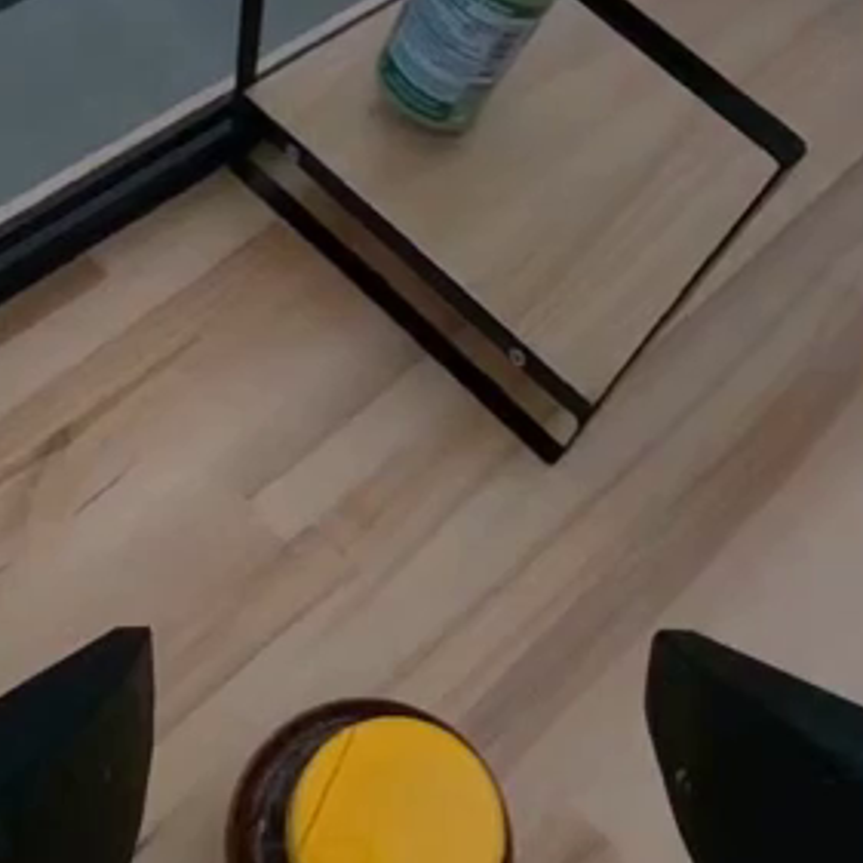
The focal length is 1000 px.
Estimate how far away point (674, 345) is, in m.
0.449
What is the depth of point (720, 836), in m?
0.091
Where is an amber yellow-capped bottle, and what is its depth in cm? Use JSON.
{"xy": [370, 849], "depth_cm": 21.0}
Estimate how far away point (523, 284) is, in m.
0.394
